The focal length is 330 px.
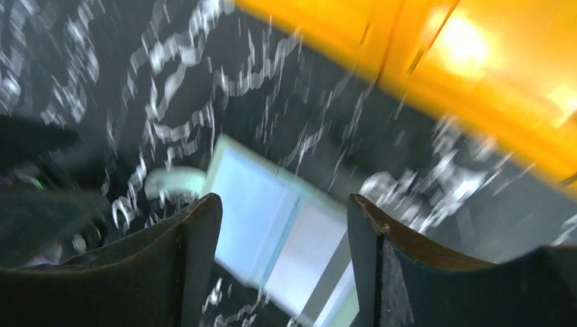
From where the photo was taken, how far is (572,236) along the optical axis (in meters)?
0.179

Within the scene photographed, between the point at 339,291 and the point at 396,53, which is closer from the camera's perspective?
the point at 396,53

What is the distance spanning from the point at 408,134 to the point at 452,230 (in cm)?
6.8

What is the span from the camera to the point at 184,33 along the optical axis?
27.4 centimetres

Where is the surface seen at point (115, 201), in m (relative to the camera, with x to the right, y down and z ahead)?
(-0.182, 0.041, 0.353)

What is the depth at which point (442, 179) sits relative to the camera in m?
0.205

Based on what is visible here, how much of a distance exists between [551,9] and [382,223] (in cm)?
16.0

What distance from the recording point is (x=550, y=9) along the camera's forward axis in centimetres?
16.6

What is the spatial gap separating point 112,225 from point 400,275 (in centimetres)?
36.4

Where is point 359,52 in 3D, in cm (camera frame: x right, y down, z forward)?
(3.9, -6.0, 17.5)

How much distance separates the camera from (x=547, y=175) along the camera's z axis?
0.589 feet

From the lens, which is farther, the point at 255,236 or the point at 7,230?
the point at 255,236

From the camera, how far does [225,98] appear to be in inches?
10.53

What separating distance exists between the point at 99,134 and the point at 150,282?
0.316m

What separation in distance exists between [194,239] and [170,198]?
0.218 m

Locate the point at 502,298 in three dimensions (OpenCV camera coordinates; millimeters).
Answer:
(29, 18, 44)

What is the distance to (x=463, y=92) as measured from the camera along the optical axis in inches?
6.04

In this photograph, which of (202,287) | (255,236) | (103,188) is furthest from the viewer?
(103,188)

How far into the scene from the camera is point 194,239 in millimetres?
113

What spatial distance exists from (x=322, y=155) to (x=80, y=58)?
0.899 feet

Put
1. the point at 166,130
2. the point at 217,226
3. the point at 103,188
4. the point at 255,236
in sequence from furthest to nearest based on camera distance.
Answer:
the point at 103,188 > the point at 166,130 > the point at 255,236 > the point at 217,226

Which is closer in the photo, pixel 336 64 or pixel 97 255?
pixel 97 255

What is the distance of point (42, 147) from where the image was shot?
0.800ft
